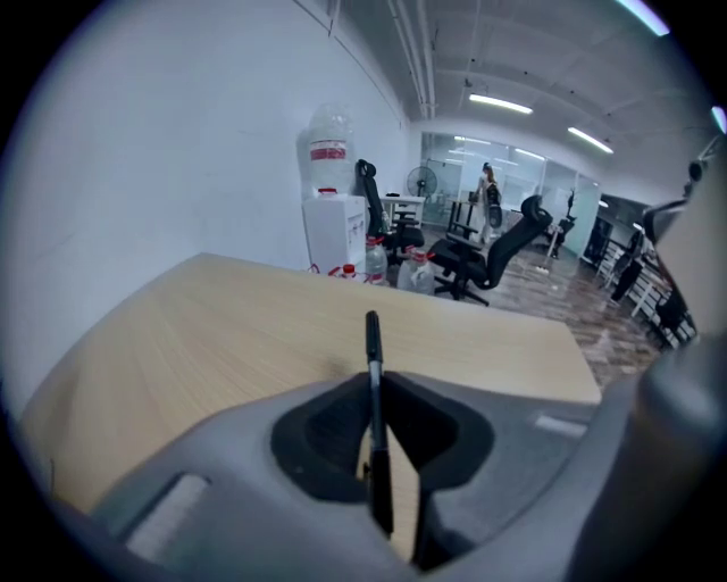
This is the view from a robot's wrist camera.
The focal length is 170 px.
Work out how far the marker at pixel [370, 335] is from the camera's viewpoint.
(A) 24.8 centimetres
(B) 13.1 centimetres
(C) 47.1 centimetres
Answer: B
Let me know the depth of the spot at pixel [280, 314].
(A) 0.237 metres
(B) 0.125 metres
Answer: A
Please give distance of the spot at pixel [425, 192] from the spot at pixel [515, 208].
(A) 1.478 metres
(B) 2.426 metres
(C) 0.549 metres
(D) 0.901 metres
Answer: B
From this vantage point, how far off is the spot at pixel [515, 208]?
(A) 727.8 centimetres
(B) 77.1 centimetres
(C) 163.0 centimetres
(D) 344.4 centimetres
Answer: D
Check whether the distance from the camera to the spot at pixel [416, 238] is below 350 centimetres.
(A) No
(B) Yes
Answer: B
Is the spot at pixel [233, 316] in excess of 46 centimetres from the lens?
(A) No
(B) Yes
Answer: A
